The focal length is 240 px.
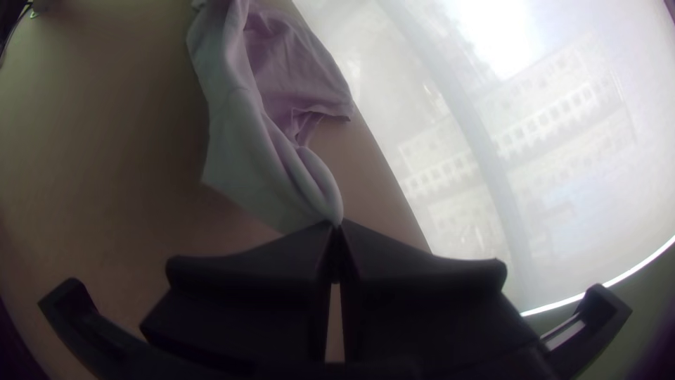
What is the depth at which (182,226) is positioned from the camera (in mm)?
218

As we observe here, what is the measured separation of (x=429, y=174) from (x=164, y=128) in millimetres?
678

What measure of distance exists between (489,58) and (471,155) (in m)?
0.276

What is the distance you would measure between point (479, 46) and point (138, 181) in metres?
0.760

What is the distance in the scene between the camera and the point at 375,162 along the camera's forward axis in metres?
0.500

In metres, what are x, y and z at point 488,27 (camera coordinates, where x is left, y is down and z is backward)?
(-0.404, -0.361, -0.484)

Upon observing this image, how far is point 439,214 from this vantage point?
27.51 inches

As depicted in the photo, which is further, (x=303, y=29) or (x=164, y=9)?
(x=303, y=29)

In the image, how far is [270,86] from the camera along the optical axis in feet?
1.276

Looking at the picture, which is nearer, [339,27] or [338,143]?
[338,143]

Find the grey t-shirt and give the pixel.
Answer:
[242,134]

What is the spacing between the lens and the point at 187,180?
0.795 ft

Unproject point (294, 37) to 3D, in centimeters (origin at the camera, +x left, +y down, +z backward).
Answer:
(9.9, -28.0, -48.9)

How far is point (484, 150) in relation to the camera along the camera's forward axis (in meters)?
0.580

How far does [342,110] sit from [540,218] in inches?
24.59

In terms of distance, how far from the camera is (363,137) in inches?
20.09

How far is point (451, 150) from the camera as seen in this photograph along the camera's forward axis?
2.109 feet

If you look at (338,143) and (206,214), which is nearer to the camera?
(206,214)
